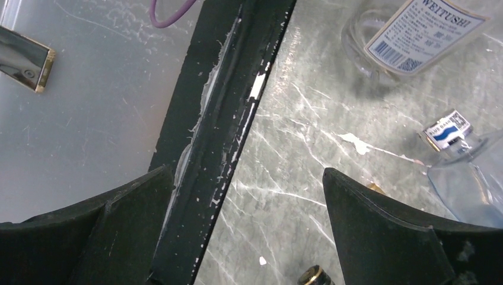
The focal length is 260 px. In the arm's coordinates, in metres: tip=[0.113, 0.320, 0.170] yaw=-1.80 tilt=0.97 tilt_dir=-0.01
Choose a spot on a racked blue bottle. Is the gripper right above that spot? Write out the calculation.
Racked blue bottle: at (465, 176)
Spot straight below the gripper: (294, 166)
Offset right in the image ≈ 0.144 m
Offset up in the image ≈ -0.006 m
Image right, in the arm's axes = (cos(yaw), sin(yaw)) = (cos(-1.80), sin(-1.80)) = (-0.227, -0.974)
Image up, in the arm's axes = (-sin(yaw), cos(yaw)) = (0.974, -0.227)
Move = offset right · image right + offset up · image up = 0.144 · (-0.227, -0.974) + (-0.006) · (0.974, -0.227) = (-0.039, -0.139) m
New position = tip + move = (0.113, 0.320) + (-0.039, -0.139) = (0.074, 0.181) m
Distance to move = √((-0.039)² + (-0.139)²) = 0.144 m
Lined up (within 0.02 m)? 0.144 ≥ 0.02, so no
